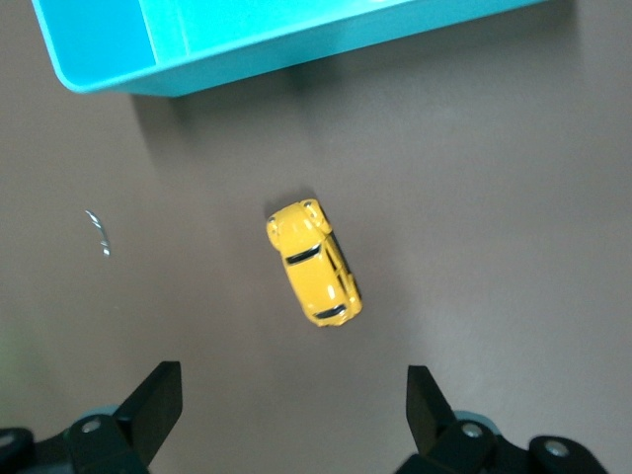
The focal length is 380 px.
Query: Where's the teal bin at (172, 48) relative to the claw, left or right?
(A) right (B) left
Result: (B)
Query: Advance the TCP 0.2 m along its approach direction: would it remain short of the teal bin?
(A) No (B) Yes
Result: (A)
Query: Distance the end effector must still advance to draw level with the yellow beetle car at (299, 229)?
(A) 0.136 m (B) 0.226 m (C) 0.082 m (D) 0.049 m
Result: (A)
